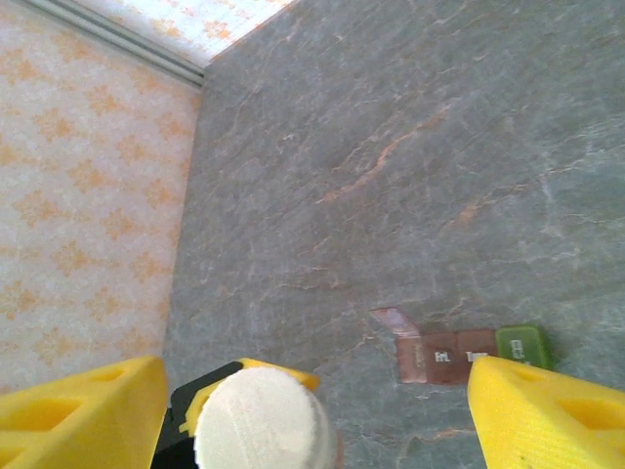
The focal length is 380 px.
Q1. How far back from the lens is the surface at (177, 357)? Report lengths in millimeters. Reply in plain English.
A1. Maybe 632 millimetres.

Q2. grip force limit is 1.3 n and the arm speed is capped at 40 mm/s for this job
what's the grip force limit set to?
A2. 1.3 n

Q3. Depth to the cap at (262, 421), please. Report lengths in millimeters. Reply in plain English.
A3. Maybe 125 millimetres.

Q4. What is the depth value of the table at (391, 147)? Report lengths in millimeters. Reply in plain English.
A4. Its depth is about 392 millimetres.

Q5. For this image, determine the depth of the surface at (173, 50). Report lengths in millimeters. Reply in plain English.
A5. Looks like 738 millimetres.

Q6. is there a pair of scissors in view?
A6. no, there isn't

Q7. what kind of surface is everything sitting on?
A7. a grey marble-look surface

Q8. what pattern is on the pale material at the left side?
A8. orange flowers

